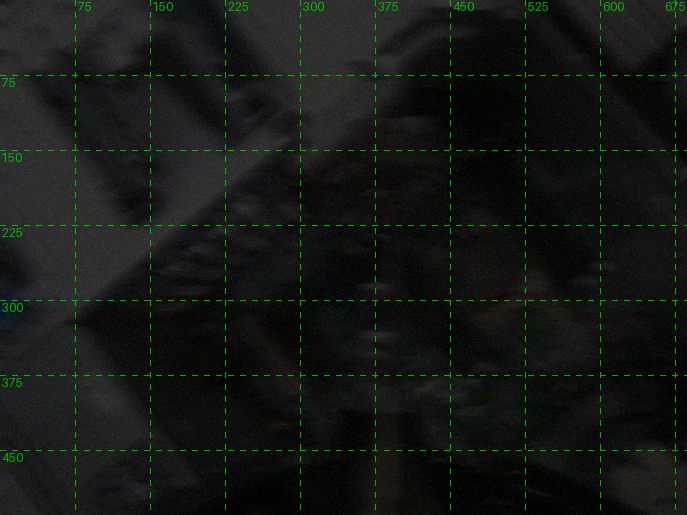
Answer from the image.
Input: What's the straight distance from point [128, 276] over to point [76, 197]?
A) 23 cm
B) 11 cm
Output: A
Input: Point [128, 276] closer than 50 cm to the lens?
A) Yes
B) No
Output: A
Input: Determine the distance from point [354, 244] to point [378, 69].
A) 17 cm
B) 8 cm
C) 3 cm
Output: A
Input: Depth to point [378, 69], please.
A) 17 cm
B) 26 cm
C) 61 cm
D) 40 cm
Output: B
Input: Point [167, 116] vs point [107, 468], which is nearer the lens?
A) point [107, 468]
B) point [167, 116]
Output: A
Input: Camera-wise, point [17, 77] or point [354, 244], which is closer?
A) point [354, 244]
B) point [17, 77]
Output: A
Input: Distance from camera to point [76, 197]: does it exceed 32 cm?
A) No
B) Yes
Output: B
